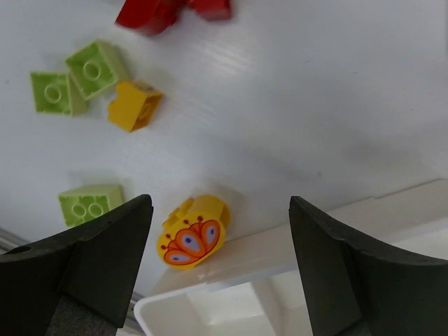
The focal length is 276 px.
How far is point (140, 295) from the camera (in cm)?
28.1
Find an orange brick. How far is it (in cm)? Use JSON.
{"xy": [134, 105], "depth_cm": 19.1}
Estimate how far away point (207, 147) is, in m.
0.23
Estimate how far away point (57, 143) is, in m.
0.24
